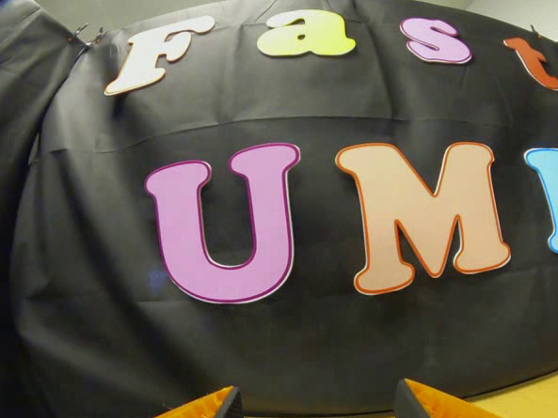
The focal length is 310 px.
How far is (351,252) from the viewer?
1.719 ft

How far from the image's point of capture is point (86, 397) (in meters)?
0.469

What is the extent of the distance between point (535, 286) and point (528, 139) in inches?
15.56

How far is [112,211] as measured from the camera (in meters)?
0.598

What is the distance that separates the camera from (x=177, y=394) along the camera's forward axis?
0.526 metres

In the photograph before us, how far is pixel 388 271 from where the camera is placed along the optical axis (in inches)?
19.80

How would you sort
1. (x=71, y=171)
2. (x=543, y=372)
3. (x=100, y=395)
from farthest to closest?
(x=71, y=171) > (x=100, y=395) > (x=543, y=372)

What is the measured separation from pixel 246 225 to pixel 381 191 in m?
0.265

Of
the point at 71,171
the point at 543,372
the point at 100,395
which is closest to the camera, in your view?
the point at 543,372

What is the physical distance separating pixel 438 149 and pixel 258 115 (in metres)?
0.384

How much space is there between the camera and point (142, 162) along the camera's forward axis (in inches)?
24.41

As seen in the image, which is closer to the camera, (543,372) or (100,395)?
(543,372)

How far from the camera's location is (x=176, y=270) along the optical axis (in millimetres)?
559

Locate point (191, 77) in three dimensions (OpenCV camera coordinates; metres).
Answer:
(-0.226, -0.382, 0.676)

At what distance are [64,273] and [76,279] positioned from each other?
0.038 m

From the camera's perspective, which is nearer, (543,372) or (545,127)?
(543,372)

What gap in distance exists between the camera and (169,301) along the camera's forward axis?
21.64 inches

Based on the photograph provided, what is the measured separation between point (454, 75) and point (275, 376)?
907mm

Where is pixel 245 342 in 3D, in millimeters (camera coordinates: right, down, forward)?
(-72, 287, 524)

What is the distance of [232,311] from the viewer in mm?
537

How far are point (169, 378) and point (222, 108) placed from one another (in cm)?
68.1

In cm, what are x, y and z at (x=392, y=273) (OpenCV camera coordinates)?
(20.4, 13.0, 50.1)

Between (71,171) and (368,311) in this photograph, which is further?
(71,171)
